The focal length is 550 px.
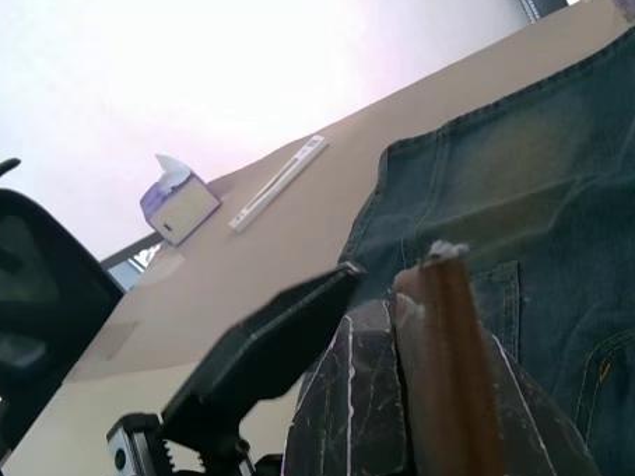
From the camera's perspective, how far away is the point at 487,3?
0.80 metres

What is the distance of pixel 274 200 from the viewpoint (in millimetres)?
723

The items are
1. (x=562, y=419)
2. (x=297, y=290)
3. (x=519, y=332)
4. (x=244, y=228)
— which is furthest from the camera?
(x=244, y=228)

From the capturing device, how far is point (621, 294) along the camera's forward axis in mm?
252

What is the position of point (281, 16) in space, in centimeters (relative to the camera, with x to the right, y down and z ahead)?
(-5.6, -35.9, 91.3)

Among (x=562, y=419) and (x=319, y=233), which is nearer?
(x=562, y=419)

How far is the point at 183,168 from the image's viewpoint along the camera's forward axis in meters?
0.86

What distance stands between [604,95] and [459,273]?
1.251 ft

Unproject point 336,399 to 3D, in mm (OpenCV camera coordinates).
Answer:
(2, 20, 67)

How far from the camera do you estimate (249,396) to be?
0.16m

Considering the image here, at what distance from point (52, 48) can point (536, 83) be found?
0.98 meters

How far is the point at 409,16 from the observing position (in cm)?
84.1

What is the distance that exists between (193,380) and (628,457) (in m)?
0.16

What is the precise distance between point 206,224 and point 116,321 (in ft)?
0.61

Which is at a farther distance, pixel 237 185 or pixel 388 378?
pixel 237 185

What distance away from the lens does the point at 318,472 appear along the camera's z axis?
0.197 ft

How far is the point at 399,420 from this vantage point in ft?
0.21

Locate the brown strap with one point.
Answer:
(452, 401)
